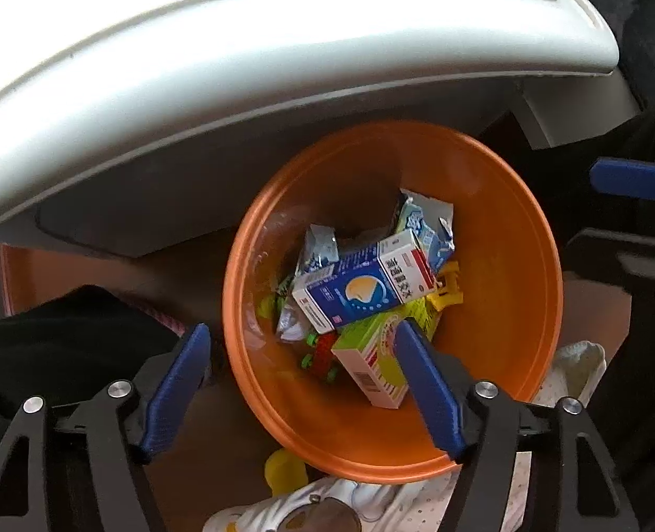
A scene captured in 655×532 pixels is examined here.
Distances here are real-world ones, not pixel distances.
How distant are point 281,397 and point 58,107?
0.201m

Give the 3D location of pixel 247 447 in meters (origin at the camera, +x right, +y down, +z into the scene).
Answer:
(-0.108, 0.259, 0.396)

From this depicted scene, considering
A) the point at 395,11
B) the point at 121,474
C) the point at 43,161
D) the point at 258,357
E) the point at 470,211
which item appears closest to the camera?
the point at 121,474

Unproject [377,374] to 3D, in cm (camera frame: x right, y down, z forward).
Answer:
(4.1, 8.7, 25.1)

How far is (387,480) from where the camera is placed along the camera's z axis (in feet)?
0.534

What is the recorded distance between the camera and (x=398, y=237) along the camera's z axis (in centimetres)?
24.2

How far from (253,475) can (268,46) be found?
49.1cm

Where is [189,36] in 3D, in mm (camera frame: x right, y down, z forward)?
(-56, -94, 100)

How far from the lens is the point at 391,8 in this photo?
112mm

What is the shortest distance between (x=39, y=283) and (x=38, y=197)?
50.0 centimetres

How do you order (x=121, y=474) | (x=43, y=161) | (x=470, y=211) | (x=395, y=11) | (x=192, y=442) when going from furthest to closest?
(x=192, y=442), (x=470, y=211), (x=395, y=11), (x=43, y=161), (x=121, y=474)

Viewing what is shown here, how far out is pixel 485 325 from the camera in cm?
26.5

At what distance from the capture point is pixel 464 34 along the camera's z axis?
0.115m

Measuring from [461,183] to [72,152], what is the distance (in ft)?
0.832

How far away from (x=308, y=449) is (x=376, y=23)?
217 millimetres

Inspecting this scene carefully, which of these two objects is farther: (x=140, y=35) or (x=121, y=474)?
(x=140, y=35)

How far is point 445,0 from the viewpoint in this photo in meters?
0.122

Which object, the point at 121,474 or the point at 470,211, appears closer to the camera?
the point at 121,474

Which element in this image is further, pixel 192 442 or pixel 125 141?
pixel 192 442

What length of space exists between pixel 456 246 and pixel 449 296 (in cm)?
4.6

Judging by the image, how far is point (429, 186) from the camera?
25.5cm

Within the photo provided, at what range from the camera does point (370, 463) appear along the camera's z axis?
17.4 centimetres

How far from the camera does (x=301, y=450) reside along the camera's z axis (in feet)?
0.533
